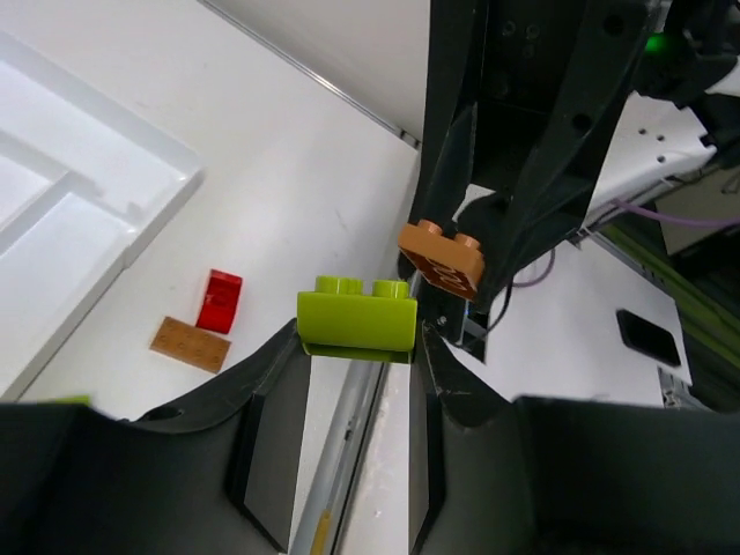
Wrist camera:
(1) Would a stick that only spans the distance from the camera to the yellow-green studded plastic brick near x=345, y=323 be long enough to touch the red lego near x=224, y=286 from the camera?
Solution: no
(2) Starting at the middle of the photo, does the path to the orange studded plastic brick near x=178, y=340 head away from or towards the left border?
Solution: towards
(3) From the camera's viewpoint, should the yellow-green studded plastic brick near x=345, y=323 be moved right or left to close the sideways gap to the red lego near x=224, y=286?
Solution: left
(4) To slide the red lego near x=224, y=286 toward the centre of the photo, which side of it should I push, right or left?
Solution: left
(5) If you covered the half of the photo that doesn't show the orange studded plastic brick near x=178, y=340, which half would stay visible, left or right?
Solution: left
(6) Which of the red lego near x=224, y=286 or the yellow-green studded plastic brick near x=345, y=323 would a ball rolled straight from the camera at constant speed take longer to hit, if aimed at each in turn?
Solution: the red lego
